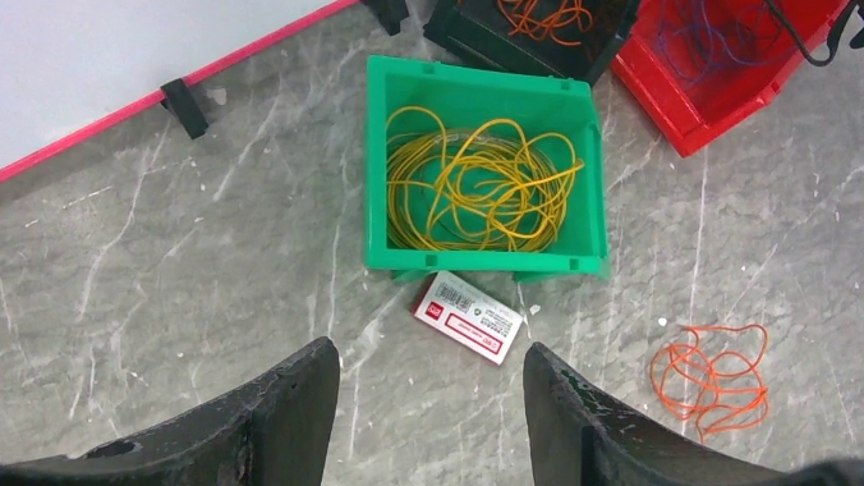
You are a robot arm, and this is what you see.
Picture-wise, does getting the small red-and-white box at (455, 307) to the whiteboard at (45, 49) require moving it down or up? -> up
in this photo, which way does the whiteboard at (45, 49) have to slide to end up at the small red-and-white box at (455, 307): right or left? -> right
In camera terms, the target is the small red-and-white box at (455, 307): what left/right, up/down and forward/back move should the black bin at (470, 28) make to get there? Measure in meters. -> left: 0.01m, then down: 0.19m, then back: 0.00m
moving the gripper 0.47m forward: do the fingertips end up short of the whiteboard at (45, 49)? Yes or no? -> no
